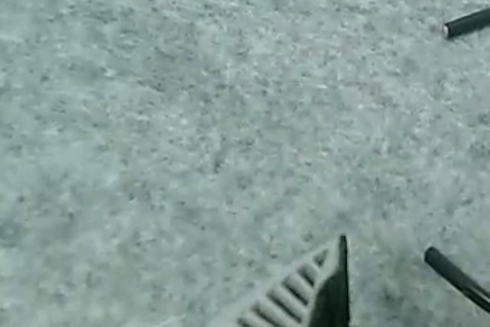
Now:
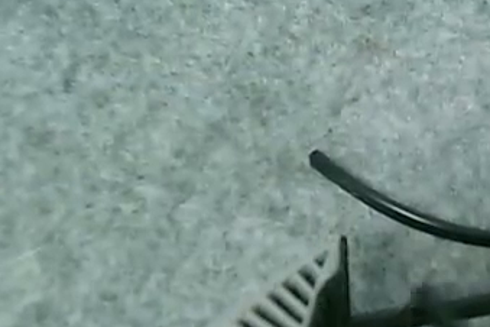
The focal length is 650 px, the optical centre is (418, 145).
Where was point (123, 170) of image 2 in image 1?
[259, 248]
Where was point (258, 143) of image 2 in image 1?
[378, 235]
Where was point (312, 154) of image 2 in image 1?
[428, 250]
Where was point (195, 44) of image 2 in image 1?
[329, 138]
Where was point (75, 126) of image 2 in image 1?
[221, 204]
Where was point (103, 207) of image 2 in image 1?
[239, 282]
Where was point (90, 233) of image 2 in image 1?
[226, 305]
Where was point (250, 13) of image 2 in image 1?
[379, 114]
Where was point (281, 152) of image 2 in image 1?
[399, 245]
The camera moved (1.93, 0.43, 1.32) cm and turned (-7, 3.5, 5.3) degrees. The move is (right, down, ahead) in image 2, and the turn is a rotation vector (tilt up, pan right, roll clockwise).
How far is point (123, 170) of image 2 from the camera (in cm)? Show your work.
Match in image 1: (259, 248)
Lens distortion: small
Corrected for the turn = (259, 248) rotated by (7, -3.5, -5.3) degrees = (225, 185)
Shift in x = 225 − 123 = 102 px
Pixels from centre = 225 − 418 = -193 px
Depth = (focal length × move right − pixels from centre × move ahead) / shift = (650 × 1.93 − (-193) × 1.32) / 102 = (1254.5 − (-254.76)) / 102 = 1509.26 / 102 = 14.8 cm
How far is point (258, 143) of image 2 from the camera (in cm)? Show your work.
Match in image 1: (378, 235)
Lens distortion: small
Corrected for the turn = (378, 235) rotated by (7, -3.5, -5.3) degrees = (343, 160)
Shift in x = 343 − 258 = 85 px
Pixels from centre = 343 − 418 = -75 px
Depth = (focal length × move right − pixels from centre × move ahead) / shift = (650 × 1.93 − (-75) × 1.32) / 85 = (1254.5 − (-99)) / 85 = 1353.5 / 85 = 15.9 cm
